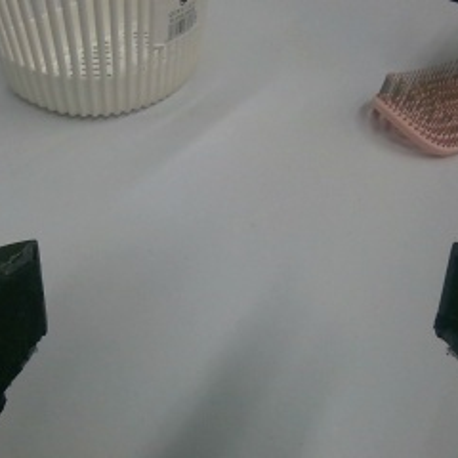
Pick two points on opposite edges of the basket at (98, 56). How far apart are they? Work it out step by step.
Real size ~ 12.9 cm
Opposite edges: (0, 58), (197, 58)
Apparent size = 197 - 0 = 197 px
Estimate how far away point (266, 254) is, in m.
0.221
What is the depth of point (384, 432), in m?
0.170
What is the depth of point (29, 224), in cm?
21.6
